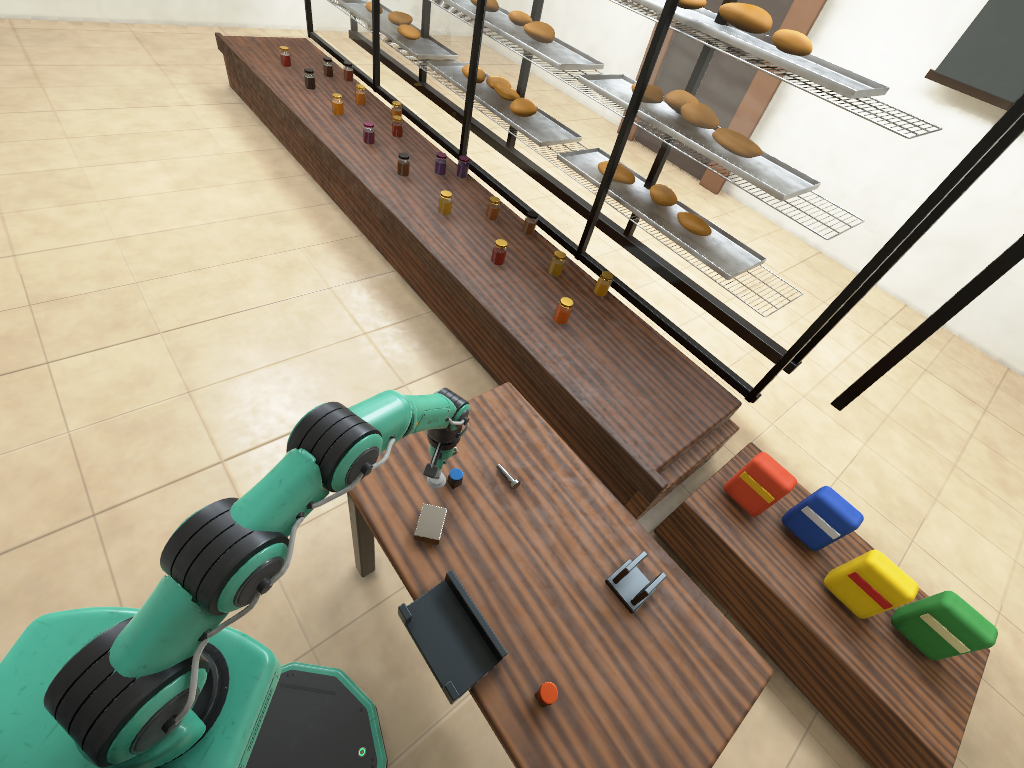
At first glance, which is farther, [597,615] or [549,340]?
[549,340]

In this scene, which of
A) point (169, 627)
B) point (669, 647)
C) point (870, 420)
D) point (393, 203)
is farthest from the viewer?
point (870, 420)

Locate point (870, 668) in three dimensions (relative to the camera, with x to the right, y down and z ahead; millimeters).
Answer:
(1305, 1036, 1695)

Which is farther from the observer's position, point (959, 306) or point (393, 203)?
point (393, 203)

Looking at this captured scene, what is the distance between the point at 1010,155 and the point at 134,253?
612.5cm

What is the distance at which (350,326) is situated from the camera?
271.1cm

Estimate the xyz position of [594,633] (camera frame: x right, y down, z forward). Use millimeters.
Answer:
(202, 610, 1138)

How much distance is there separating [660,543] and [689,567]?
0.157 m

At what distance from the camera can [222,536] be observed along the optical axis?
480 millimetres

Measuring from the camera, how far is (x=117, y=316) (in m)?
2.418

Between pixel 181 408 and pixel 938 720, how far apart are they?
324.2 centimetres

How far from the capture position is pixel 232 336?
248.7 centimetres

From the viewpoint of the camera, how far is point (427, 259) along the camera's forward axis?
267.0 cm

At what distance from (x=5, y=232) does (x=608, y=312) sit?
11.272ft

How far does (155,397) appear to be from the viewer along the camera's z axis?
2163 millimetres

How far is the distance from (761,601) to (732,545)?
0.240 meters

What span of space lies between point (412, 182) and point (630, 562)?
108.38 inches

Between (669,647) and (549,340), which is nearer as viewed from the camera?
(669,647)

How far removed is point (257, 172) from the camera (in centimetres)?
355.7

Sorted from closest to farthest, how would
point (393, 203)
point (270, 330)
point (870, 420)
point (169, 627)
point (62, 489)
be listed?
point (169, 627), point (62, 489), point (270, 330), point (393, 203), point (870, 420)

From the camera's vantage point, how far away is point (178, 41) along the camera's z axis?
4844 millimetres

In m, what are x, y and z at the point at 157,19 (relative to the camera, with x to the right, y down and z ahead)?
(-3.806, -3.913, 4.999)

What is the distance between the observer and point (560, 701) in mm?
1030
